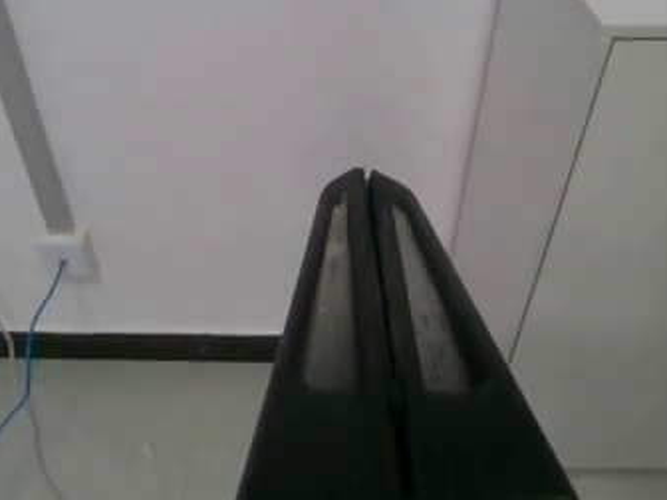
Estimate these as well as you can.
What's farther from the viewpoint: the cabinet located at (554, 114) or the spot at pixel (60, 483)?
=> That would be the spot at pixel (60, 483).
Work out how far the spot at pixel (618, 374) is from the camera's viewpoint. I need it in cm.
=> The depth is 79.8 cm.
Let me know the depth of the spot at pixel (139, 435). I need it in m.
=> Looks like 1.121 m.
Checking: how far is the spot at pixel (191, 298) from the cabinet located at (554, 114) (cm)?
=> Straight line: 71.0 cm.
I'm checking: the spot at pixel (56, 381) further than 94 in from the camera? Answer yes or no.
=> No.
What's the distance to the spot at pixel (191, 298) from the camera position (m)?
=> The depth is 1.111 m.
